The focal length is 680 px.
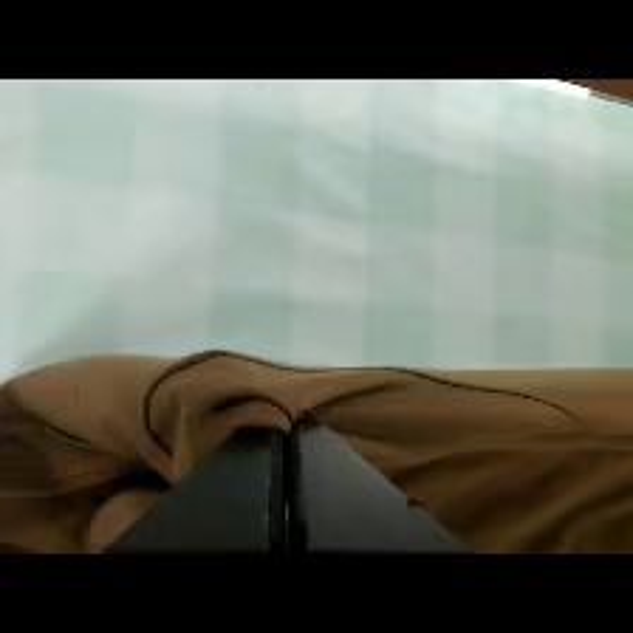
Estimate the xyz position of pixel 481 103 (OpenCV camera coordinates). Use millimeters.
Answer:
(101, -121, 366)

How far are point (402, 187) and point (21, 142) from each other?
0.179m

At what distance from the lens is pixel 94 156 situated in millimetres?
287

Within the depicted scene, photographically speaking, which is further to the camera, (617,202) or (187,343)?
(617,202)

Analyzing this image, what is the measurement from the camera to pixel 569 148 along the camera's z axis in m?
0.387

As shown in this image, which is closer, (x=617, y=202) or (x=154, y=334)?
(x=154, y=334)

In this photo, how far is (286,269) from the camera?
12.47 inches

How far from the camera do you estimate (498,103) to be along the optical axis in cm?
37.1

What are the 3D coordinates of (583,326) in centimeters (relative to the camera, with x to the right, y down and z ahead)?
(16.2, -0.1, 38.2)

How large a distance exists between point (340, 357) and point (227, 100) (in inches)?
5.14

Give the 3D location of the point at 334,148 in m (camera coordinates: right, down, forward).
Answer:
(0.019, -0.087, 0.331)

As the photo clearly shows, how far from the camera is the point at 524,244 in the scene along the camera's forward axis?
14.58 inches

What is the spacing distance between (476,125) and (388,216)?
77 mm

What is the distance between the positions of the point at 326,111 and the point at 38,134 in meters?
0.134

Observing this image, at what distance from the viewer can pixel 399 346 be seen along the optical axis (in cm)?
33.7

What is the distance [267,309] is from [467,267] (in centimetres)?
11.4

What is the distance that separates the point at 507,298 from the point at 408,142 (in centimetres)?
9.8

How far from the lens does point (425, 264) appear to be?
34.6cm

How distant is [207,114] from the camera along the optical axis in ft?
1.009

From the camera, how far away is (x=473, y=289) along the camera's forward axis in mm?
356
